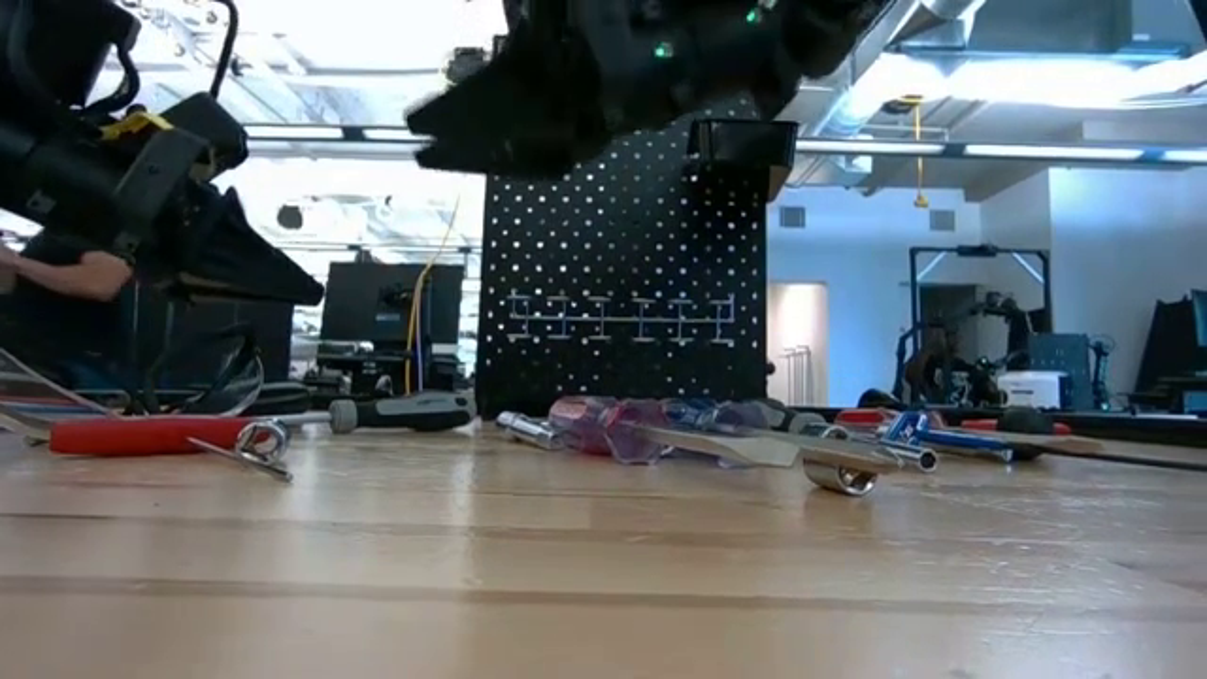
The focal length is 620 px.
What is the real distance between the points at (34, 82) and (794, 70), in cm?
41.9
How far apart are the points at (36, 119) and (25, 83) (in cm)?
1.8
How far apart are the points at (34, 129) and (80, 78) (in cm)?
3.7
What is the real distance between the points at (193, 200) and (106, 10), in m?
0.110
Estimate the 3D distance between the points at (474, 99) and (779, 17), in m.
0.193
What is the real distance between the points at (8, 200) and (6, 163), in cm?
2.2
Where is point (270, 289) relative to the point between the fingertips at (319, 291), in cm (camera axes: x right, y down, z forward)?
-1.9, 0.1, -2.5
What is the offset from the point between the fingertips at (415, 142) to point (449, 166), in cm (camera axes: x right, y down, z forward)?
1.0, 0.4, 3.3
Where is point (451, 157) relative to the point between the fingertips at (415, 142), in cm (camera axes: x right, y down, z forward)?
1.1, -0.2, 3.3
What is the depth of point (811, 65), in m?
0.374
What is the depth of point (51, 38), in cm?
32.3
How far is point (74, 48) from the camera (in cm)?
33.1
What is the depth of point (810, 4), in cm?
34.0
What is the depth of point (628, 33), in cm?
25.4
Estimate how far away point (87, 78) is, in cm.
34.6
